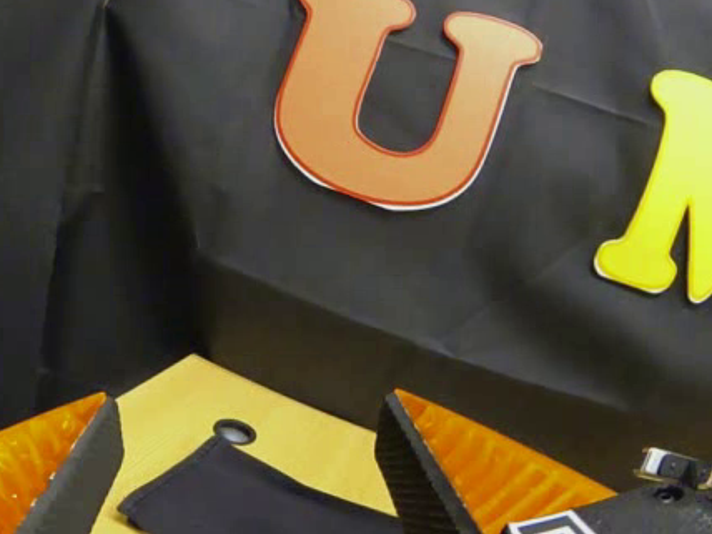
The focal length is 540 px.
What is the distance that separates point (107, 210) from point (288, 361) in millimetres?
347

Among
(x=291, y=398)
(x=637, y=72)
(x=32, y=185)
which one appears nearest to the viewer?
(x=637, y=72)

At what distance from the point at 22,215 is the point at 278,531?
54.2 centimetres

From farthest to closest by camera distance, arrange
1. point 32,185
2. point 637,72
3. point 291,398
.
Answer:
1. point 291,398
2. point 32,185
3. point 637,72

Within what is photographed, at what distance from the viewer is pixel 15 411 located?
678mm

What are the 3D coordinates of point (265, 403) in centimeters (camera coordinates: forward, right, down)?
(66.6, -11.1, 20.4)

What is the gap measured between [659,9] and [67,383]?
3.414 ft

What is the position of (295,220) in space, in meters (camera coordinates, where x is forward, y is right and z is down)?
(0.631, -0.072, -0.063)

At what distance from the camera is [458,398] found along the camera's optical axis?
63.1 cm

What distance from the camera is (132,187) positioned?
0.670 m

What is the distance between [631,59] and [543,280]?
316 mm

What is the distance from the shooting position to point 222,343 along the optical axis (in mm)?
724

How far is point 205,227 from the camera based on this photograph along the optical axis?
0.649 m

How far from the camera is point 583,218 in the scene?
0.569m

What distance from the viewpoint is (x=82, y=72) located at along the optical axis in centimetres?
60.5

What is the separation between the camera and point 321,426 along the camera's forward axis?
65.8 centimetres

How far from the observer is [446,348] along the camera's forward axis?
0.609 m

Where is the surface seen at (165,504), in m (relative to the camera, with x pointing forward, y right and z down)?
(0.401, -0.152, 0.242)

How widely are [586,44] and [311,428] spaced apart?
2.064 feet

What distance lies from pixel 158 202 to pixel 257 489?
1.414 ft

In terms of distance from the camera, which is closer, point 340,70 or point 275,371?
point 340,70

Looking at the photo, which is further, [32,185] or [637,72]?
[32,185]

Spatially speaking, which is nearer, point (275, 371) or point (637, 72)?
point (637, 72)
